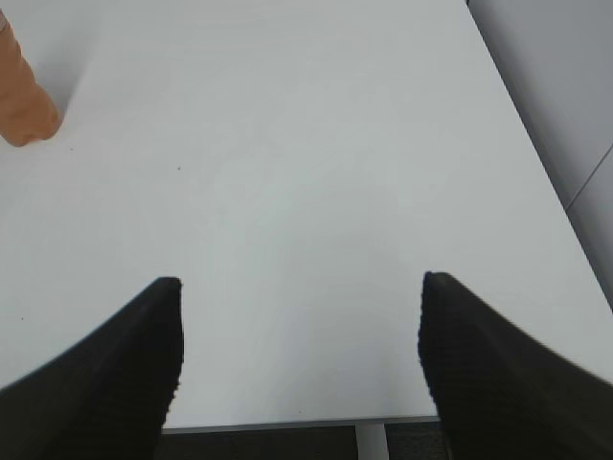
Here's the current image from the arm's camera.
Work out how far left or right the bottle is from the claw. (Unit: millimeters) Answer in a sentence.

The sideways correction needed to align the end effector with the bottle is 250 mm left.

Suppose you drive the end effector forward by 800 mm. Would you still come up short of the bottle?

No

